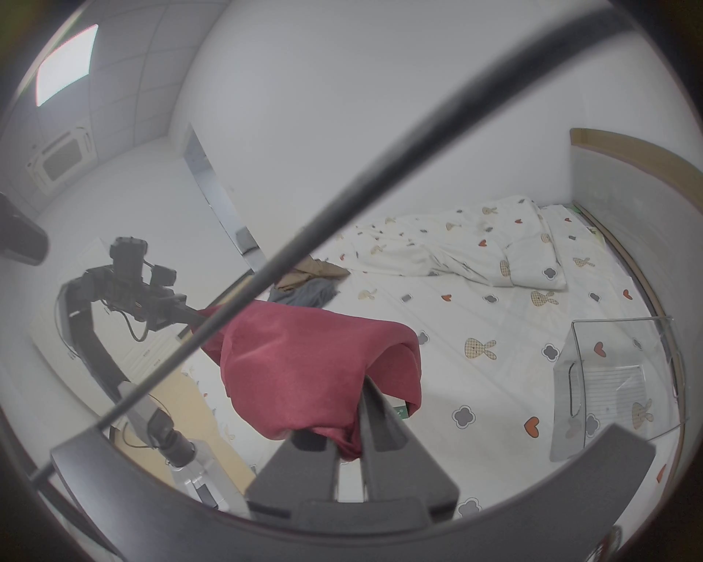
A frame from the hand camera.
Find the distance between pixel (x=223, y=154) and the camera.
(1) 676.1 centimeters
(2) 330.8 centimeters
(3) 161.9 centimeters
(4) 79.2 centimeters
(3) 161.9 centimeters
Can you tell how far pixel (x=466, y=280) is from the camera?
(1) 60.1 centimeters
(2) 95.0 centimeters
(1) 60.1 centimeters
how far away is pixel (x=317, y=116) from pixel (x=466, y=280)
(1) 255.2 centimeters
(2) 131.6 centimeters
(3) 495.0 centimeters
(2) 131.6 centimeters
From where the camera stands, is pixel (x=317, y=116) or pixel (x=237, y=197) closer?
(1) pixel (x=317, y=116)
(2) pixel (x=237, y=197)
(1) pixel (x=317, y=116)
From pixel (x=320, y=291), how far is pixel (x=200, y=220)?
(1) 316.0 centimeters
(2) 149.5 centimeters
(1) 316.0 centimeters
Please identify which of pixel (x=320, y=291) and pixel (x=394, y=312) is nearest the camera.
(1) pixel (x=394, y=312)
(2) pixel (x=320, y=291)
(1) pixel (x=394, y=312)
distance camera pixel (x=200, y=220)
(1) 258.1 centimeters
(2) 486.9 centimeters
(1) 258.1 centimeters
